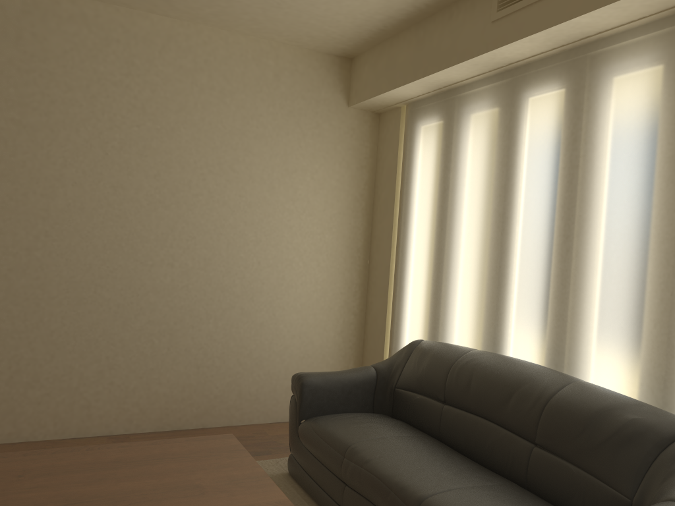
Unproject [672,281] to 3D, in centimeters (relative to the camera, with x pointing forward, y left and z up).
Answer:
(254, -146, -12)

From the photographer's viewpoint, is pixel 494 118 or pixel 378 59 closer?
pixel 494 118

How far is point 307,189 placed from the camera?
4720 millimetres

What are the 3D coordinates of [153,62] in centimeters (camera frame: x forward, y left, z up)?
(416, 131, 136)

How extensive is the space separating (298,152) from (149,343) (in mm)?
1855

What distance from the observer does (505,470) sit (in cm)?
275

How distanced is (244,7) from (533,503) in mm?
3384

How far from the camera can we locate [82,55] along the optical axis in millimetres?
3956

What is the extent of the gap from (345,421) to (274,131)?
7.69 feet

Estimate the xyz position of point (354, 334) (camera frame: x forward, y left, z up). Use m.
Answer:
(4.97, -0.14, -0.69)

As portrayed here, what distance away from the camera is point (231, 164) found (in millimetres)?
4437

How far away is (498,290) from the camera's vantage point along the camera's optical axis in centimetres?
352

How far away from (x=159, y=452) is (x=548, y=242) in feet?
7.35

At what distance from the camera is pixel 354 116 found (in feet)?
16.0

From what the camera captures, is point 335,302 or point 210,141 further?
point 335,302

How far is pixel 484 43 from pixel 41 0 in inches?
113

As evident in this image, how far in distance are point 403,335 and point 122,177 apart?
2.34m

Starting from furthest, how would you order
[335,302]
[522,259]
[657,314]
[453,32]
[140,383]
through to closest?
[335,302]
[140,383]
[453,32]
[522,259]
[657,314]

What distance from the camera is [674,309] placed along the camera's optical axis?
2526mm

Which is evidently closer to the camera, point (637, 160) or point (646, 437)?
point (646, 437)

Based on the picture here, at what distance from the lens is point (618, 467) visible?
2263 mm

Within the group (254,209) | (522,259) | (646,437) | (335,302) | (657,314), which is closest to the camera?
(646,437)

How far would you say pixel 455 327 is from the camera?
3866 millimetres
